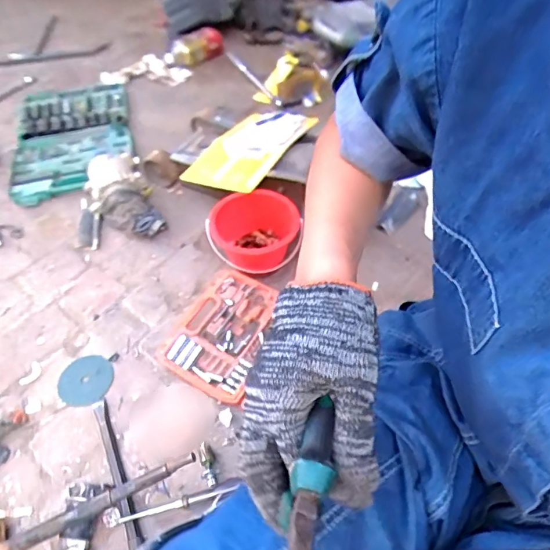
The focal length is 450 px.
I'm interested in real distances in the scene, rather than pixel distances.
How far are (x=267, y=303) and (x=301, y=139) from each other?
0.428 meters

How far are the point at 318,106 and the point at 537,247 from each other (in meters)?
1.261

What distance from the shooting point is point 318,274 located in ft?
0.965

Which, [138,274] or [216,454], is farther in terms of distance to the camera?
[138,274]

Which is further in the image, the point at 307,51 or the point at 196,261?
the point at 307,51

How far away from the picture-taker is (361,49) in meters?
0.349

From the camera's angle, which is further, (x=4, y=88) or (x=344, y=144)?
(x=4, y=88)

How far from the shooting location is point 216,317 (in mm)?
895

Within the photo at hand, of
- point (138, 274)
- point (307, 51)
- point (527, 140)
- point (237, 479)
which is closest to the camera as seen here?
point (527, 140)

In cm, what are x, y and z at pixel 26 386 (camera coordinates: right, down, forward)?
(-46.1, 20.6, 83.1)

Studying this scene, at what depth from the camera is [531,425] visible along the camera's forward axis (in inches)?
10.02

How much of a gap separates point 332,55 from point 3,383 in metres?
1.344

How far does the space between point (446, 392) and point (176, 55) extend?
56.33 inches

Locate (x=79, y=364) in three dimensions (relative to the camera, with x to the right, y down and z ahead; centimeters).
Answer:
(-37.2, 17.0, 85.1)

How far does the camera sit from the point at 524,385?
0.255 meters

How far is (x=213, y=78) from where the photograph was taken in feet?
4.819

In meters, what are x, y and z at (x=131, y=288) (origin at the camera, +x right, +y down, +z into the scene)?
(-0.308, 0.029, 0.965)

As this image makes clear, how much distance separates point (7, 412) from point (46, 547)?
0.246m

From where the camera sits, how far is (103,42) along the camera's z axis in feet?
4.981

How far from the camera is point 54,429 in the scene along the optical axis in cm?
78.9

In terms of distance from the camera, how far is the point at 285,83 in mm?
1444

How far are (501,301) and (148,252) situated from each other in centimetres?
86.5

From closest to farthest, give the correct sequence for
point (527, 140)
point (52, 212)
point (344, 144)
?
point (527, 140)
point (344, 144)
point (52, 212)
